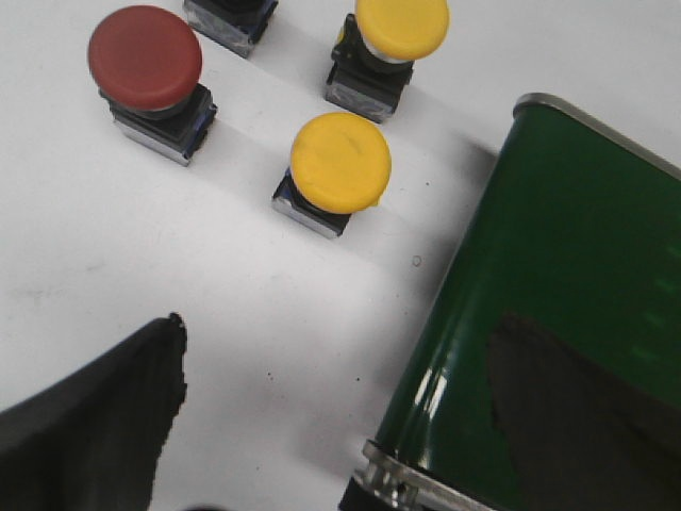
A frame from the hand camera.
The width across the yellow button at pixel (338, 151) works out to 38 millimetres.
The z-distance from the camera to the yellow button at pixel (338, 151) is 195 millimetres.
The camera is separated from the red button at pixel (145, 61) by 185 millimetres.
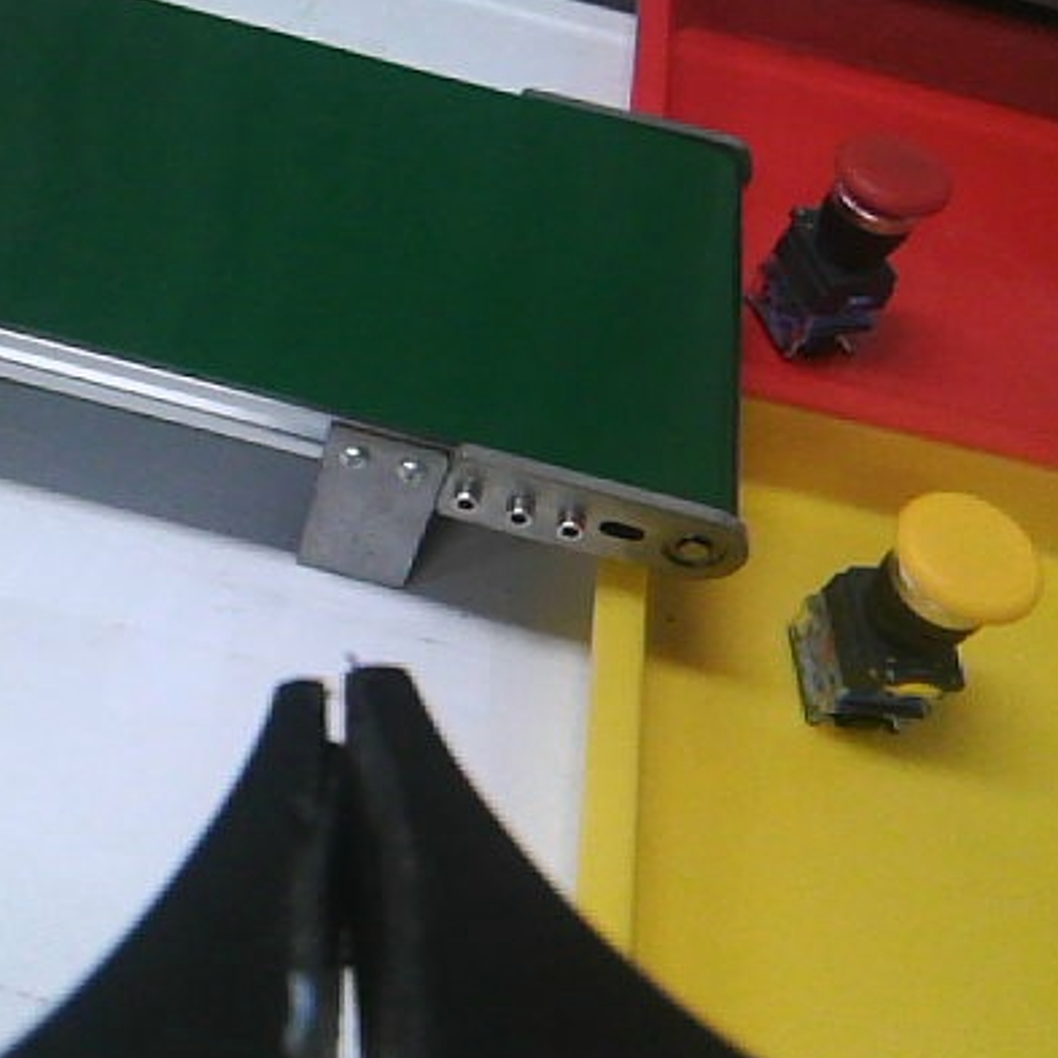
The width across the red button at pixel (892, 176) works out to 35 millimetres.
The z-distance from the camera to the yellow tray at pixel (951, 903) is 358 millimetres.
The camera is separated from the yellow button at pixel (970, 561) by 336 millimetres.
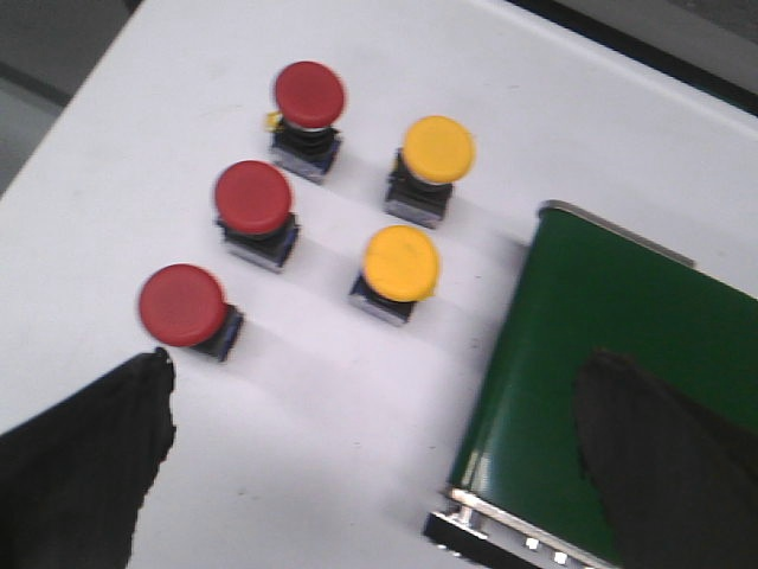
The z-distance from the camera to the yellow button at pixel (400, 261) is 284 millimetres.
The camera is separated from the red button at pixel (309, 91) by 306 millimetres.
